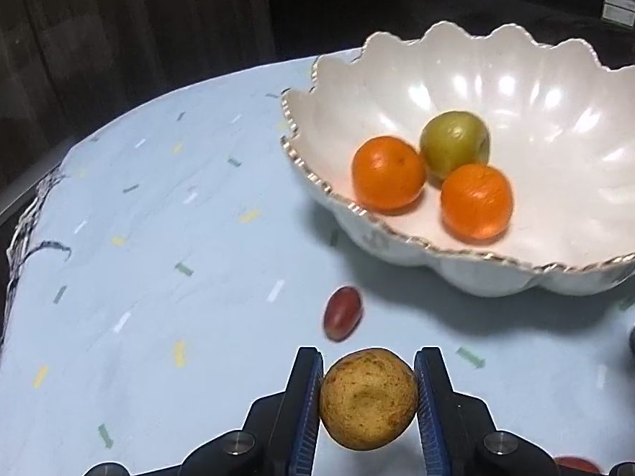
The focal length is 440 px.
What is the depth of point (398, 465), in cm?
17.5
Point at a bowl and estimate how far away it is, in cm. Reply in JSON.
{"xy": [604, 162], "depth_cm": 29.3}
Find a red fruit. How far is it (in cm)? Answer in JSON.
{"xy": [343, 311], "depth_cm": 22.1}
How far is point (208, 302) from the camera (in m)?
0.240
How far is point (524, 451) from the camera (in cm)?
7.2
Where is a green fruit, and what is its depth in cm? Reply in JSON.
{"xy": [454, 144], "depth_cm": 26.1}
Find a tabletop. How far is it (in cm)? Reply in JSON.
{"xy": [201, 263], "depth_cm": 26.1}
